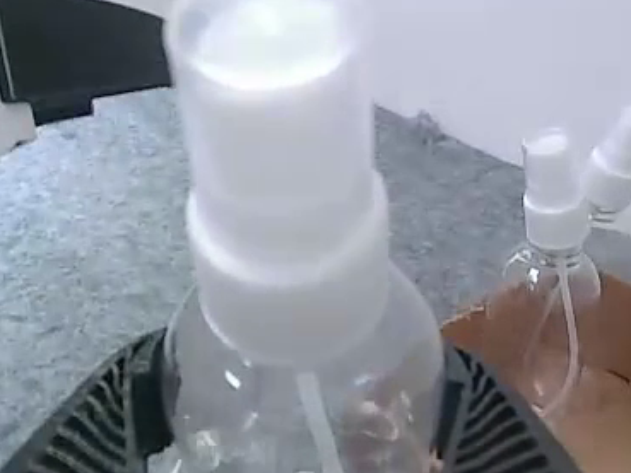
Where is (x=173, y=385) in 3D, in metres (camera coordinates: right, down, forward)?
(-0.021, 0.022, 0.115)

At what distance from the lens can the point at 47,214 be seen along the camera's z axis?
49.2cm

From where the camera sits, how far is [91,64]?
0.176m

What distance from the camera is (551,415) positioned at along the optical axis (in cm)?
35.5

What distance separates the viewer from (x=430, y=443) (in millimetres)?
116

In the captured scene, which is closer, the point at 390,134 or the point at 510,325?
the point at 510,325

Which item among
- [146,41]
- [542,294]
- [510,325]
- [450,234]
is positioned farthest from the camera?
[450,234]

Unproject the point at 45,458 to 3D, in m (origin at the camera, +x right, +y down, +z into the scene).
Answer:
(-0.033, 0.027, 0.096)

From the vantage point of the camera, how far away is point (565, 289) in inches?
11.88

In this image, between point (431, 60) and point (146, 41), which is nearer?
point (146, 41)

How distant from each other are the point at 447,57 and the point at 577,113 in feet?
0.375

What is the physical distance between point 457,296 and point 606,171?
0.149 m

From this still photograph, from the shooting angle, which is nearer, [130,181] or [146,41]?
[146,41]

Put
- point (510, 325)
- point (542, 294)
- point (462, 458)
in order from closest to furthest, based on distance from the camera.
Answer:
point (462, 458)
point (542, 294)
point (510, 325)

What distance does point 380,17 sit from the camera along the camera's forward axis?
620mm

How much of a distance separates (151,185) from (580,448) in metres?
0.322

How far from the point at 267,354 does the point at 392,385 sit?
20mm

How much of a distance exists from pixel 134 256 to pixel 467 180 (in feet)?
0.783

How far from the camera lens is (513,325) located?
36.6cm

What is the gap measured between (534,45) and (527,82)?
1.08 inches

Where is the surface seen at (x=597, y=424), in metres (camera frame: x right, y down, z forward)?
(0.129, 0.086, 0.354)

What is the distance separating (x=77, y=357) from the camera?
385 mm

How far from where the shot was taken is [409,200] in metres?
0.520
